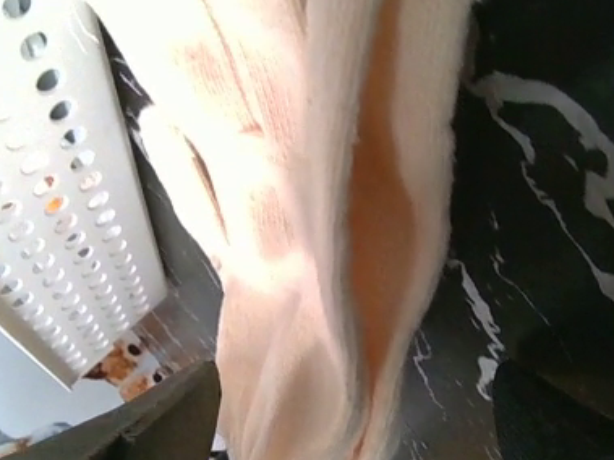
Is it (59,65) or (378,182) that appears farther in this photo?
(59,65)

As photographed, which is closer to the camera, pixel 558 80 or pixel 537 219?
pixel 558 80

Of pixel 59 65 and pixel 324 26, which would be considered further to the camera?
pixel 59 65

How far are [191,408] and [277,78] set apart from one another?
0.212 ft

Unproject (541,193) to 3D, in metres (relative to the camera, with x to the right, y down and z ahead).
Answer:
(0.039, -0.006, 0.103)

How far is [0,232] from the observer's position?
0.23 metres

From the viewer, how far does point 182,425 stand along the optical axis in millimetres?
117

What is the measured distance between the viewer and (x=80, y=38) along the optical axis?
7.98 inches

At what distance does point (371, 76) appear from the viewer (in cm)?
9.4

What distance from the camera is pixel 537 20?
3.36 inches

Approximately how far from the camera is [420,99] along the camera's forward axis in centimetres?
9.2

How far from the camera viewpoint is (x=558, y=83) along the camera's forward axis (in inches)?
3.47

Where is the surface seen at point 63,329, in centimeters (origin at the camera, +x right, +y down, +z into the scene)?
(-12.1, 5.0, 32.6)

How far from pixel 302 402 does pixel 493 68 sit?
0.279ft

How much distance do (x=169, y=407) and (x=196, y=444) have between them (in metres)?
0.02

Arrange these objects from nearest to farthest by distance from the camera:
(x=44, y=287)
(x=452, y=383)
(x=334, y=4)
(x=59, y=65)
(x=334, y=4) → (x=452, y=383) → (x=59, y=65) → (x=44, y=287)

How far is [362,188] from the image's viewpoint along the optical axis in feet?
0.35

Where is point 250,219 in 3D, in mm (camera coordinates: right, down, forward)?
(-14, -2, 159)

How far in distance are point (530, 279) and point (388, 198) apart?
36 millimetres

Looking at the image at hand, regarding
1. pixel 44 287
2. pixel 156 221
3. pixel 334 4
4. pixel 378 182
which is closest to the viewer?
pixel 334 4

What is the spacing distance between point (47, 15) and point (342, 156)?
5.06 inches

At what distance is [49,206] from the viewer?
0.25m
